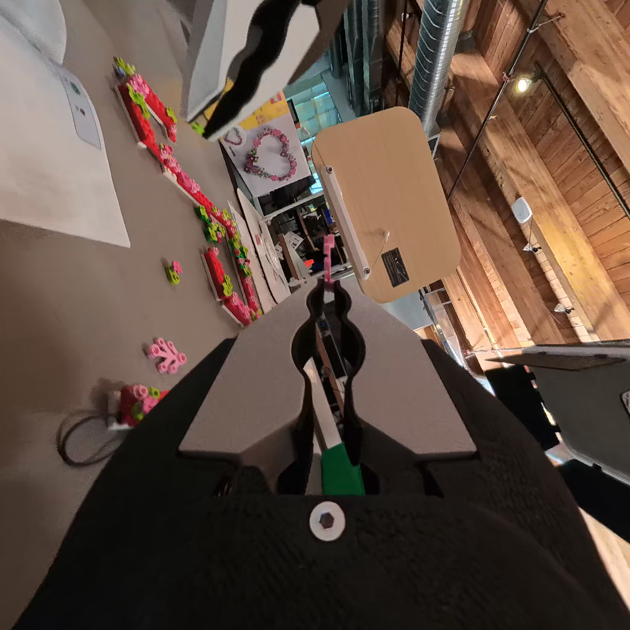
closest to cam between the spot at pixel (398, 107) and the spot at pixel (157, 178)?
The spot at pixel (157, 178)
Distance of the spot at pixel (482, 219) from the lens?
4.445 meters
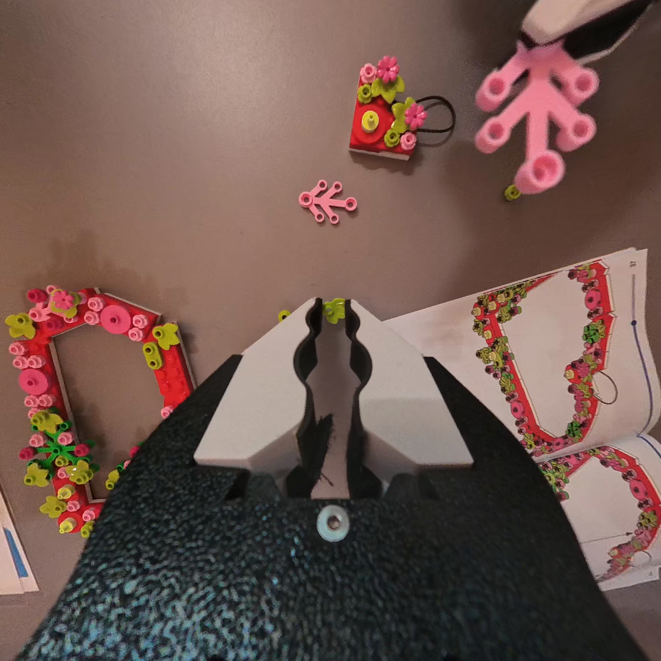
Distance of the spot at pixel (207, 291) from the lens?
0.162 meters
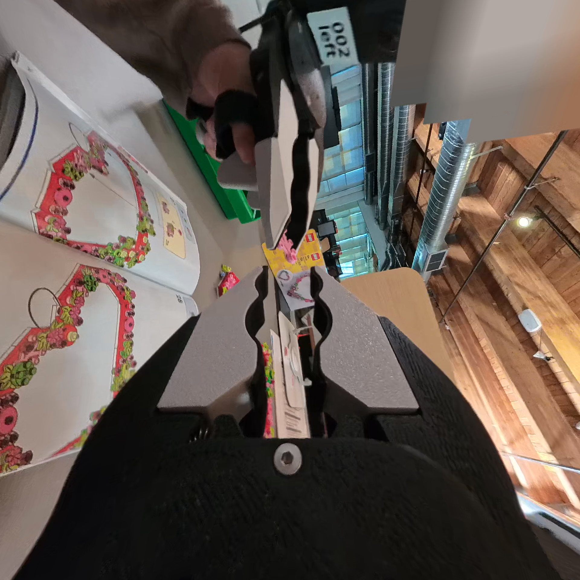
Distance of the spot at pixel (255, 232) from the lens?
0.599 meters
